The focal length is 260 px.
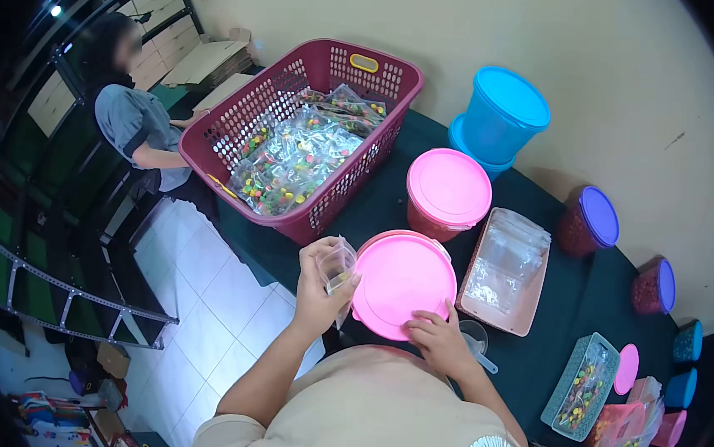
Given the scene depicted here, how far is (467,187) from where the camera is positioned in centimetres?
57.1

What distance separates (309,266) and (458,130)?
22.40 inches

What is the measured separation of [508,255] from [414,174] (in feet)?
1.181

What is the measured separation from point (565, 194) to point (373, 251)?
83.7cm

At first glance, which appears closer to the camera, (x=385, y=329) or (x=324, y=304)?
(x=324, y=304)

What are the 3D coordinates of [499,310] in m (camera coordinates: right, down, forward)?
(0.404, 0.243, 0.618)

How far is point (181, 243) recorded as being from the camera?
1672mm

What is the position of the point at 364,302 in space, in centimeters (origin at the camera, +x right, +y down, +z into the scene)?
(1.3, 14.8, 46.6)

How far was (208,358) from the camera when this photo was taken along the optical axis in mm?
1268

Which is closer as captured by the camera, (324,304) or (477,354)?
(324,304)

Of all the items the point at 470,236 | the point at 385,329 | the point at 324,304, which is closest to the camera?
the point at 324,304

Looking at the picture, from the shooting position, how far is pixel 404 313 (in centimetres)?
45.4

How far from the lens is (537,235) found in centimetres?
61.8

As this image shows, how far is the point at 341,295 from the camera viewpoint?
1.033 feet

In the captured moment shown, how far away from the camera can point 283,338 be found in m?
0.322

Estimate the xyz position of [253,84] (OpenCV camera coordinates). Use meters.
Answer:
(-0.297, -0.400, 0.617)

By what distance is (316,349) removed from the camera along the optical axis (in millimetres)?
1293

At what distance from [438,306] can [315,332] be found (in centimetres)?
24.9

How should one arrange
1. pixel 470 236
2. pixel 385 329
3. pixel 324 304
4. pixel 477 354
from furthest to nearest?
pixel 470 236 > pixel 477 354 > pixel 385 329 > pixel 324 304

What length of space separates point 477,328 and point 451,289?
0.218 meters

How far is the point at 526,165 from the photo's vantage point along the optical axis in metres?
0.823

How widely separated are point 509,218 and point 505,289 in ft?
0.671
